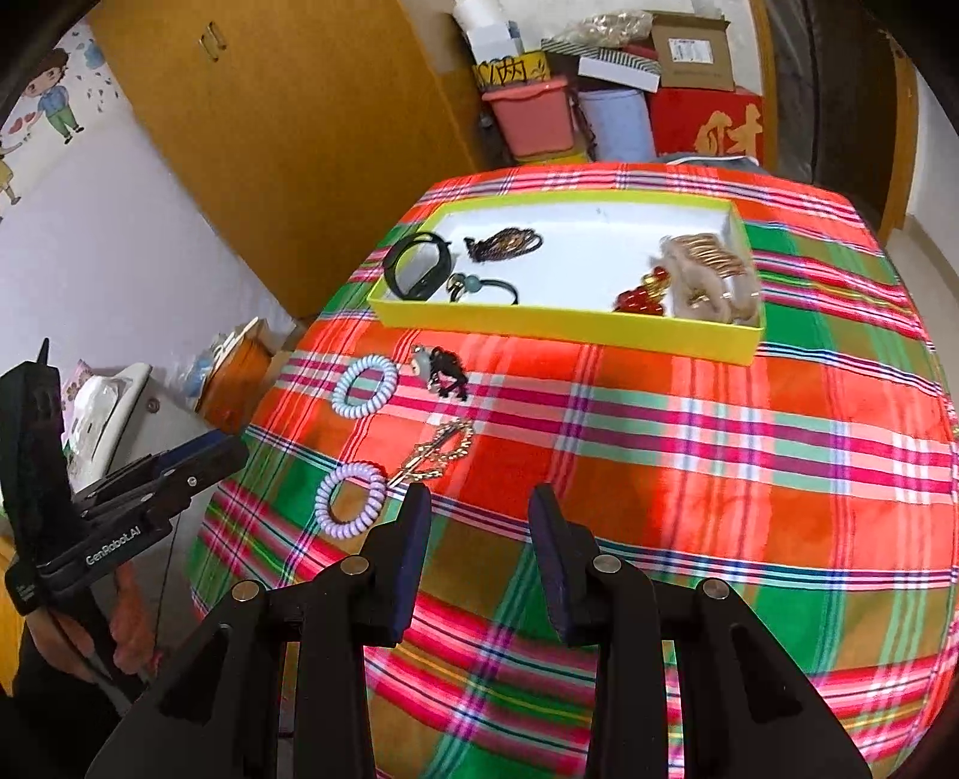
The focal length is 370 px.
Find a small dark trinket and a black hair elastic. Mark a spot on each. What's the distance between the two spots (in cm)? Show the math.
Small dark trinket: pixel (431, 364), depth ≈ 23.7 cm
Black hair elastic: pixel (437, 274), depth ≈ 30.3 cm
Gap across the image ≈ 8.5 cm
Depth gap = 30.3 - 23.7 = 6.6 cm
Straight-line distance = √(gap across the image² + depth gap²) = √(8.5² + 6.6²) = 10.8 cm
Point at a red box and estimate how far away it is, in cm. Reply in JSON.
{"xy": [714, 130], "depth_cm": 69.1}
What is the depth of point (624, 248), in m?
0.260
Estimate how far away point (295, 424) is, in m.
0.275
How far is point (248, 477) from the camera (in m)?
0.261
